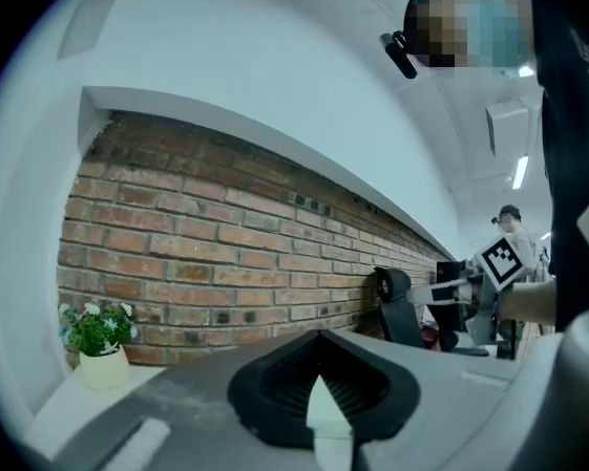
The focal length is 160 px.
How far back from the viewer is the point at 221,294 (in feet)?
1.336

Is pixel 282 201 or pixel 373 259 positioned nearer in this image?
pixel 282 201

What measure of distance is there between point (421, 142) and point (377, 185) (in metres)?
1.537

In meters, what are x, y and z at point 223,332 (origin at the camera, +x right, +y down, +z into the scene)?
(-0.208, 0.267, 0.387)

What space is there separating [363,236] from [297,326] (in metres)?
0.530

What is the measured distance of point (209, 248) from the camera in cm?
41.3

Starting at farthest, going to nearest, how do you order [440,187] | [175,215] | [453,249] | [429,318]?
[453,249] > [440,187] > [429,318] > [175,215]

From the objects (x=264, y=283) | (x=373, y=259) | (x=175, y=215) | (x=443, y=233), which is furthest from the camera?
(x=443, y=233)

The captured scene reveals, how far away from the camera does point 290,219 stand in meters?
0.554

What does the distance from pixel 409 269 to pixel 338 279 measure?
815 millimetres

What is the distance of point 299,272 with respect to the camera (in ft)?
1.780

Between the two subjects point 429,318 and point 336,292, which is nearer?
point 336,292

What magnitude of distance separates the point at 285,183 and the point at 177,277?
44.6cm

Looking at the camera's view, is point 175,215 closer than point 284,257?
Yes

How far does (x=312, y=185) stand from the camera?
624 mm

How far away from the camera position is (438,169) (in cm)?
172.2

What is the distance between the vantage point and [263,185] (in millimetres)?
519

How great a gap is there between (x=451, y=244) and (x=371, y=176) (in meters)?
2.405

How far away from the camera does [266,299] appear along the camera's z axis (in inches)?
18.39

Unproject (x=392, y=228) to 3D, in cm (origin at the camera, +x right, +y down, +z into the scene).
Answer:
(63.9, -5.8, 92.7)

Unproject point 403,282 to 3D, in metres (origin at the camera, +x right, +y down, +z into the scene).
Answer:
(0.543, 0.232, 0.658)

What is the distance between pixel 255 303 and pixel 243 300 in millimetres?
40

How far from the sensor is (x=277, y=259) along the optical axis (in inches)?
20.02
